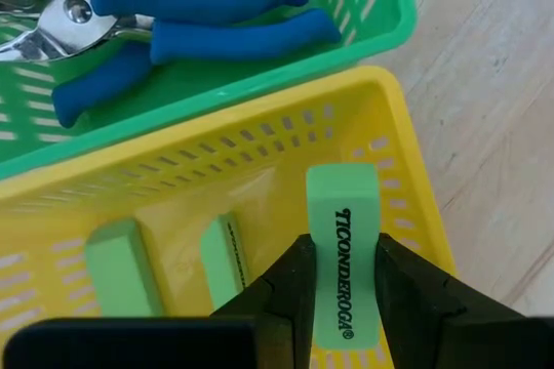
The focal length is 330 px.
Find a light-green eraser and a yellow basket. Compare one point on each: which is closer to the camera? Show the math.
Light-green eraser: at (341, 183), depth ≈ 9.5 cm
Yellow basket: at (224, 163), depth ≈ 13.5 cm
Depths: 9.5 < 13.5
Closer to the camera: light-green eraser
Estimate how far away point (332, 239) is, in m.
0.097
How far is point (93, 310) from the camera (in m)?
0.146
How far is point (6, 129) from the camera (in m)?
0.123
